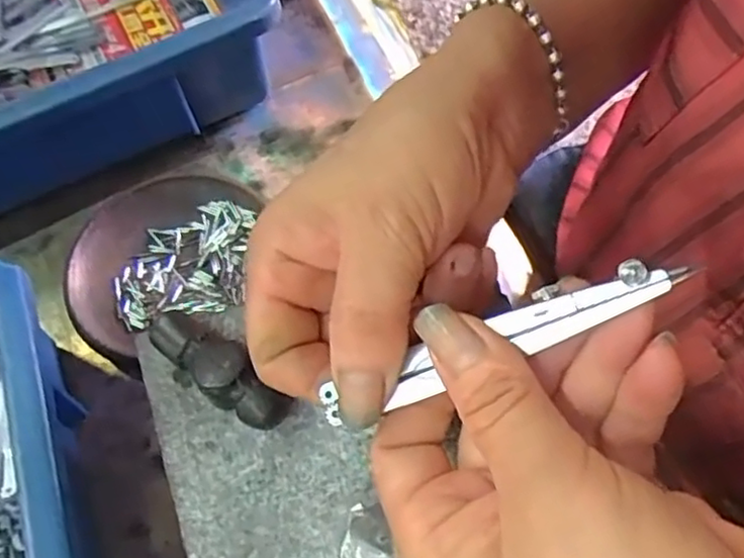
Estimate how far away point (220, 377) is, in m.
0.252
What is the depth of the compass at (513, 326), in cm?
18.6
